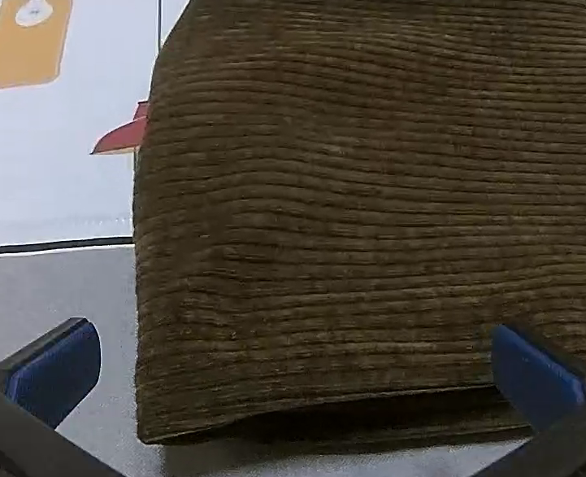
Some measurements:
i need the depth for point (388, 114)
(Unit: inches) It's 11.7in away.
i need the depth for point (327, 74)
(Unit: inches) It's 12.0in away.
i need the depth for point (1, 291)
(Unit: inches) It's 10.9in away.
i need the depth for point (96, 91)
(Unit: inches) It's 14.2in away.
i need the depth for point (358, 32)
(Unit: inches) It's 12.7in away.
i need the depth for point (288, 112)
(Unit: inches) It's 11.4in away.
